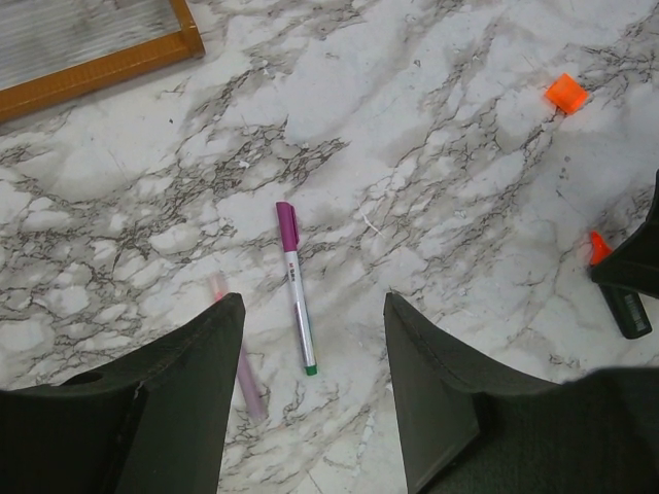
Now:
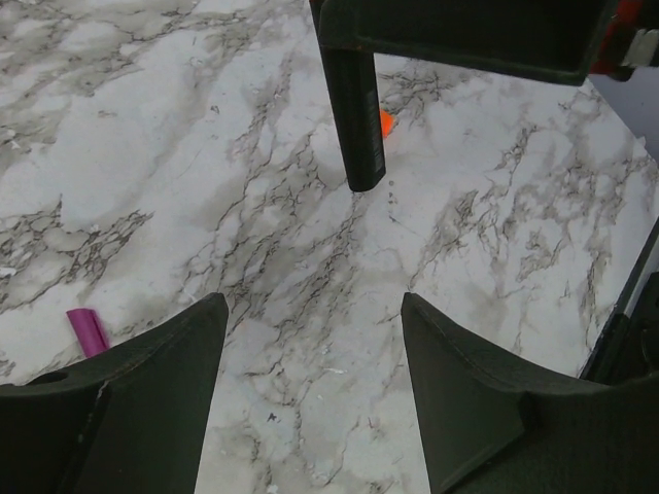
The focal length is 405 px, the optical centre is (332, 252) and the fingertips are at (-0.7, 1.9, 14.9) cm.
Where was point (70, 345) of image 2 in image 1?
[273, 228]
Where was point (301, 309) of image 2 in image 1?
[450, 251]
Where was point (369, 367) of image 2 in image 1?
[498, 320]
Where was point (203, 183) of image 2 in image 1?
[393, 126]
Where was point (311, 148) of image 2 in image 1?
[495, 111]
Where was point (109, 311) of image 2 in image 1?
[303, 211]
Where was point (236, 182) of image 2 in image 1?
[420, 130]
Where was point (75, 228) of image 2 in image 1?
[292, 143]
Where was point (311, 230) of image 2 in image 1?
[477, 185]
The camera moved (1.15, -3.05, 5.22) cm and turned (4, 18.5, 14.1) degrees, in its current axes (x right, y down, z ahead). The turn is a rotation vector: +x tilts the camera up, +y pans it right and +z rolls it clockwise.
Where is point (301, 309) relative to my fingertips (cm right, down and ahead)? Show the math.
Match in image 1: (450, 251)
Lens distortion: small
With the camera's turn undone = (450, 251) rotated by (-4, -18.5, -14.1) degrees = (317, 267)
Shift in y = 267 - 309 = -42 px
Pixels from centre = 267 - 252 = 15 px
Depth = (focal length * move down - pixels from centre * move ahead) / shift = (405 * (-3.05) - 15 * 5.22) / (-42) = (-1235.25 - 78.3) / (-42) = -1313.55 / (-42) = 31.3 cm
Right of the camera = (x - centre x) * depth / focal length = (301 - 332) * 31.3 / 405 = -2.4 cm
Down from the camera = (y - centre y) * depth / focal length = (309 - 252) * 31.3 / 405 = 4.4 cm
Offset = (right, down, depth) - fingertips = (-2.4, 4.4, 31.3) - (-0.7, 1.9, 14.9) = (-1.7, 2.5, 16.4) cm
Between the fingers? no
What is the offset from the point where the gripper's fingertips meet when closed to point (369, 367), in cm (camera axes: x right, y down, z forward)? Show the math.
Match in image 1: (498, 320)
Lens distortion: small
With the camera's turn undone = (498, 320) rotated by (-4, -18.5, -14.1) degrees = (375, 318)
Shift in y = 318 - 367 = -49 px
Pixels from centre = 318 - 252 = 66 px
Depth = (focal length * move down - pixels from centre * move ahead) / shift = (405 * (-3.05) - 66 * 5.22) / (-49) = (-1235.25 - 344.52) / (-49) = -1579.77 / (-49) = 32.2 cm
Right of the camera = (x - centre x) * depth / focal length = (369 - 332) * 32.2 / 405 = 2.9 cm
Down from the camera = (y - centre y) * depth / focal length = (367 - 252) * 32.2 / 405 = 9.1 cm
Offset = (right, down, depth) - fingertips = (2.9, 9.1, 32.2) - (-0.7, 1.9, 14.9) = (3.6, 7.2, 17.3) cm
Between the fingers? no
